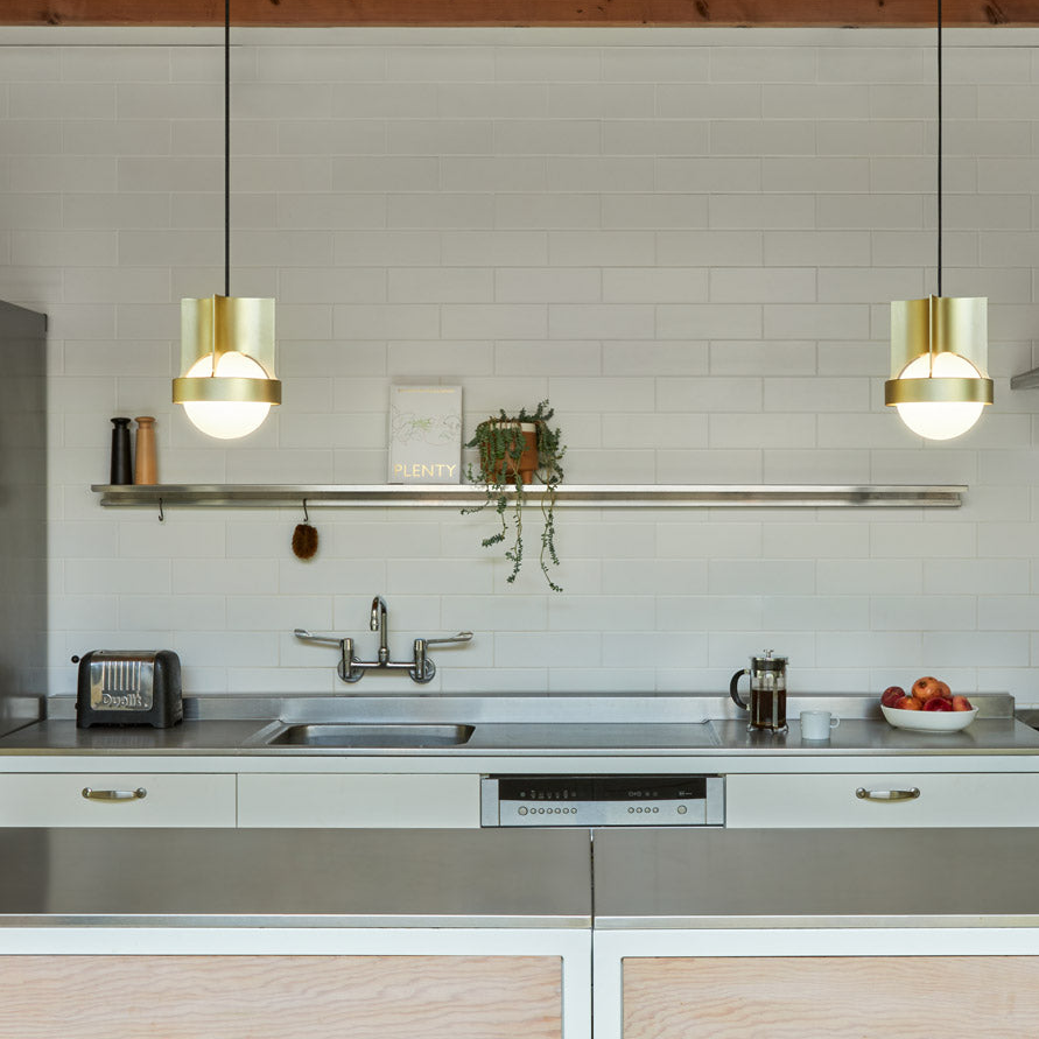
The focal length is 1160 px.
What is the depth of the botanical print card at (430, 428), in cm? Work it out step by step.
Edges: (425, 385), (425, 483)
Physical size ≈ 32.6 cm
Size in the image = 483 − 385 = 98 px
Depth = focal length × physical size ÷ size in the image = 1160 × 32.6 ÷ 98 = 385.9 cm
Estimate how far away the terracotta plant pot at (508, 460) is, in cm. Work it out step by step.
Edges: (512, 421), (512, 483)
Physical size ≈ 20.3 cm
Size in the image = 483 − 421 = 62 px
Depth = focal length × physical size ÷ size in the image = 1160 × 20.3 ÷ 62 = 379.8 cm
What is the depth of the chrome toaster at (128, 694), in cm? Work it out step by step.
Edges: (76, 690), (182, 690)
Physical size ≈ 33.2 cm
Size in the image = 182 − 76 = 106 px
Depth = focal length × physical size ÷ size in the image = 1160 × 33.2 ÷ 106 = 363.3 cm
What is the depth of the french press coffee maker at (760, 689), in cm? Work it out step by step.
Edges: (768, 651), (768, 732)
Physical size ≈ 25.2 cm
Size in the image = 732 − 651 = 81 px
Depth = focal length × physical size ÷ size in the image = 1160 × 25.2 ÷ 81 = 360.9 cm
